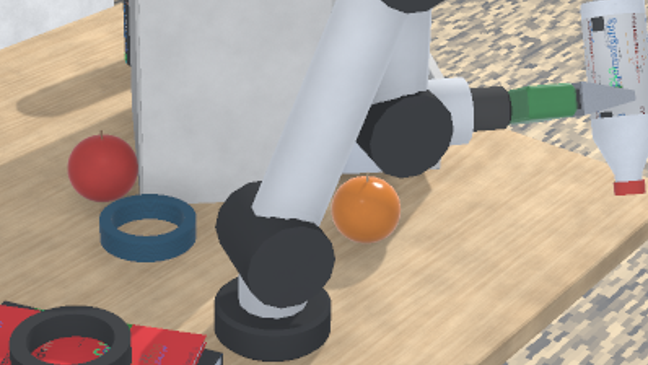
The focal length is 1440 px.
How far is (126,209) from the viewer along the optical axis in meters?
1.521

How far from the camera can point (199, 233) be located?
59.66 inches

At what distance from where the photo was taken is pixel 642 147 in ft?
4.504

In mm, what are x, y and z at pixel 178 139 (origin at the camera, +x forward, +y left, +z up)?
(1532, 156, 46)

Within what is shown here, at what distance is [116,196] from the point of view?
60.89 inches

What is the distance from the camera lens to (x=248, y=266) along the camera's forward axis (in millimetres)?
1265

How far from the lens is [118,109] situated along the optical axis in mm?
1772

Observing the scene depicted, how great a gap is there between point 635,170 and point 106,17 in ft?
3.023

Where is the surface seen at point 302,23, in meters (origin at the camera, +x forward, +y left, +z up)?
(1.491, 0.023, 0.165)

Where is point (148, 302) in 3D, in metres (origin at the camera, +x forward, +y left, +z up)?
(1.398, 0.170, -0.116)

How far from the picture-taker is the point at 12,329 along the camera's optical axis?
1.287 m

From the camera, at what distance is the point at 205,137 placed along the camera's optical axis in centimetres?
153.6

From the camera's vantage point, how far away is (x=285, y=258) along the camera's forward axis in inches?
50.15
